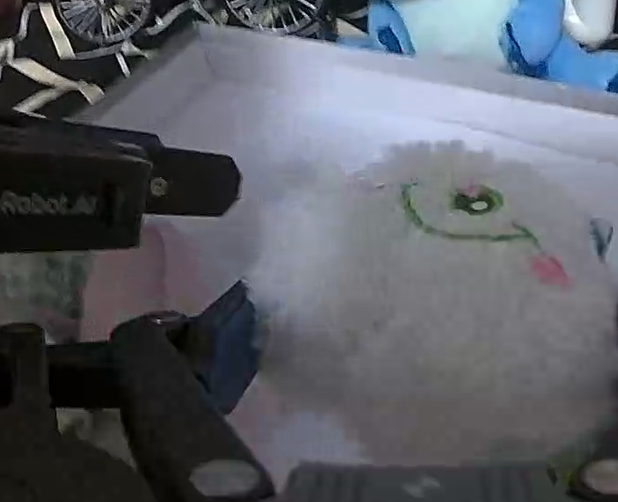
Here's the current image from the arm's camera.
Is it more than 20 centimetres from the camera to the fluffy white plush at (x=432, y=298)?
=> no
Is it more than 30 centimetres from the camera to the spot at pixel (x=611, y=322)?
=> no
Is it more than 17 centimetres from the camera to the spot at pixel (x=488, y=310)?
=> no
Is it more than 6 centimetres from the camera to the spot at pixel (x=435, y=191)?
=> yes
